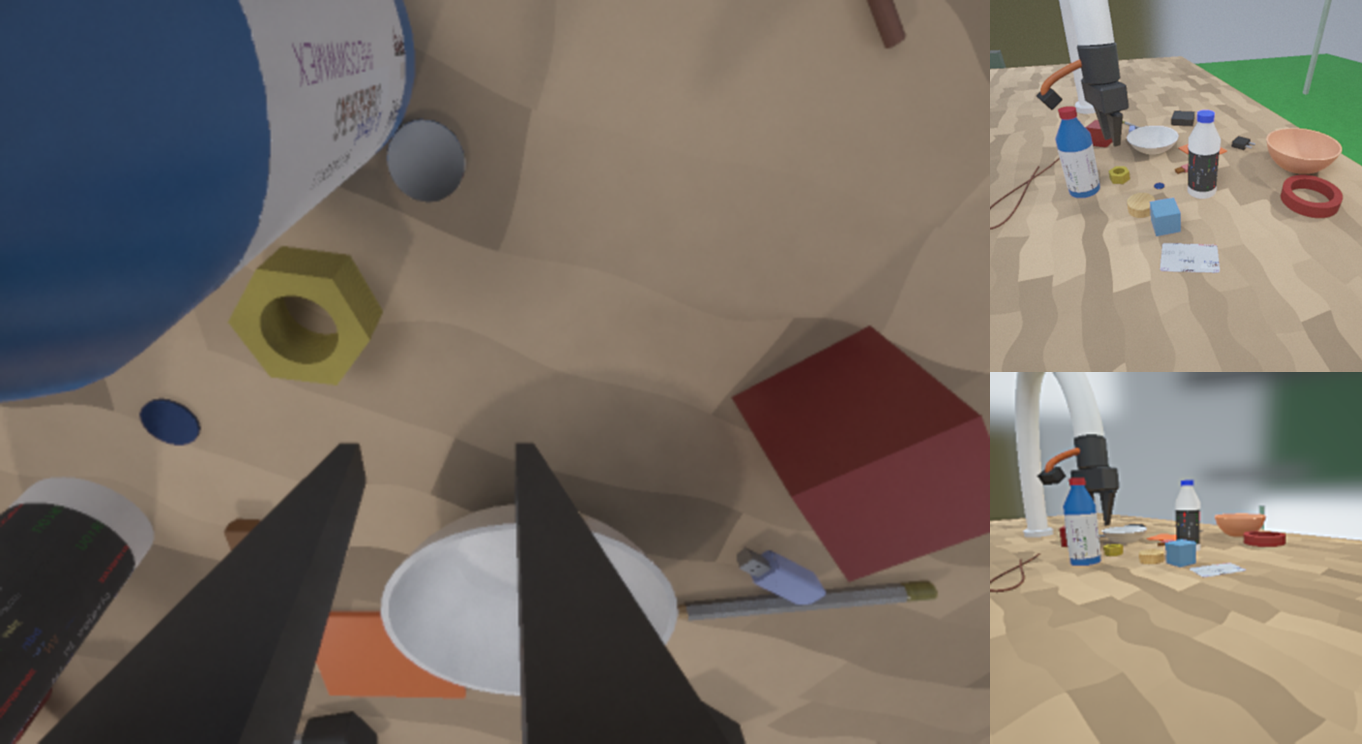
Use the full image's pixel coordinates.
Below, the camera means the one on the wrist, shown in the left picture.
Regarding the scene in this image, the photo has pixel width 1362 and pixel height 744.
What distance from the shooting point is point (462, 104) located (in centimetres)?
14.4

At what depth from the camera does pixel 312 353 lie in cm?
17.4

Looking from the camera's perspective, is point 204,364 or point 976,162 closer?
point 976,162

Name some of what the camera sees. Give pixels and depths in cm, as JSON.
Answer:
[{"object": "bottle", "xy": [169, 157], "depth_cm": 4.2}, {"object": "bowl", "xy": [478, 597], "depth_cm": 25.9}, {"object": "nut", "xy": [290, 338], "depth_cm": 17.6}, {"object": "block", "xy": [873, 452], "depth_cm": 14.7}, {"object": "coin", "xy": [426, 159], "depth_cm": 15.1}, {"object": "pencil", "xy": [827, 600], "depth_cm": 25.0}]

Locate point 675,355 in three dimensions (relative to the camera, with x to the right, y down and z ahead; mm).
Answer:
(65, -6, 186)

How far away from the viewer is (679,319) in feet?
0.585

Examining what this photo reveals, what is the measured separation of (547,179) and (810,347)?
0.366 feet

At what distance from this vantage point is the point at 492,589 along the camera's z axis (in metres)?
0.259

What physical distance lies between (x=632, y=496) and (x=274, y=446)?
0.154 meters

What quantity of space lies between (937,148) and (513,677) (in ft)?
0.874

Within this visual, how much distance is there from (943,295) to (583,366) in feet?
0.395

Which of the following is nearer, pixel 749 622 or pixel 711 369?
pixel 711 369

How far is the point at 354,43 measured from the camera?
86mm

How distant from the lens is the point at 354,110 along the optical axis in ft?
0.294

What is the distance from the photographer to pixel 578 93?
0.466ft

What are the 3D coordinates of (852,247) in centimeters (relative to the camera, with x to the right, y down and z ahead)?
(11.3, -3.9, 16.3)

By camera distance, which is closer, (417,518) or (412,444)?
(412,444)

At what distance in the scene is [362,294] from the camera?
0.554 ft
